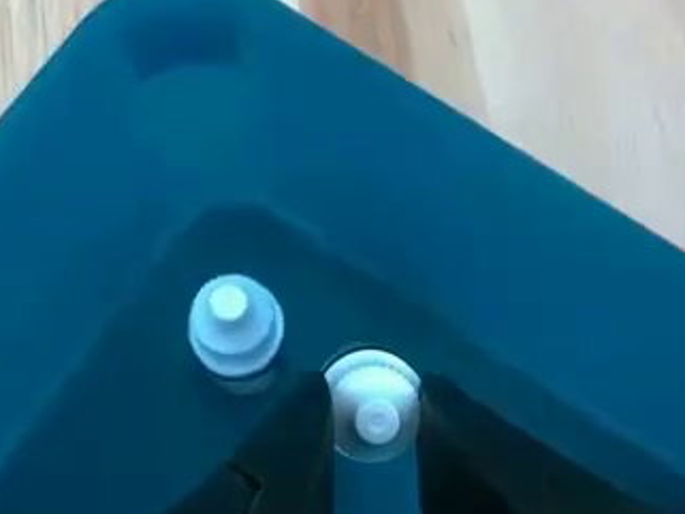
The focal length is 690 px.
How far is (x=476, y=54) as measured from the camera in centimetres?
18.7

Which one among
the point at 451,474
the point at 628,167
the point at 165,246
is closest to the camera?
the point at 451,474

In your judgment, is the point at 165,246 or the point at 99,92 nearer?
the point at 99,92

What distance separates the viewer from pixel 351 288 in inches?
6.43

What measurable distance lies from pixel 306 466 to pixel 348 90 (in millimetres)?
65

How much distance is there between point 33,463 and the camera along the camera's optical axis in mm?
145

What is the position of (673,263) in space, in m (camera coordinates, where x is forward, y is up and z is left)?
(0.103, -0.001, -0.048)

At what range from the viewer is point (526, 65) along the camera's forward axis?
0.615 feet

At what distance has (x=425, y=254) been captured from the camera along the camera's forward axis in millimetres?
148

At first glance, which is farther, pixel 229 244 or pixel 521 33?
pixel 521 33

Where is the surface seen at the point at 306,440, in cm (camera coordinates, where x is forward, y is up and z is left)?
(8.1, -2.1, 0.4)

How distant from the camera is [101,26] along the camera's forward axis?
106mm

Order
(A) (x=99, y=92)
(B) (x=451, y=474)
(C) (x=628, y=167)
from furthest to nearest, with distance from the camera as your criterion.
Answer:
(C) (x=628, y=167) → (A) (x=99, y=92) → (B) (x=451, y=474)

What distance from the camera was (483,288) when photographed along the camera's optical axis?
14.6 centimetres

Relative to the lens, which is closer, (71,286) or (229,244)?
(71,286)

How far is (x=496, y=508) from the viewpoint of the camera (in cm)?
6.9

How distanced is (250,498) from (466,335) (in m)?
0.10

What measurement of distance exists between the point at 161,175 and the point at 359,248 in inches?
1.88

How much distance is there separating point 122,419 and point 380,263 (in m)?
0.07

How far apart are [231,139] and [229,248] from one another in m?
0.03

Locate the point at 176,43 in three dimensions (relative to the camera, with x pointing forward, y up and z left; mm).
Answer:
(116, 36, 28)

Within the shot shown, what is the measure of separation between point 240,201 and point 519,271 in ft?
0.22

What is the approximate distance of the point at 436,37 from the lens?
0.616 ft
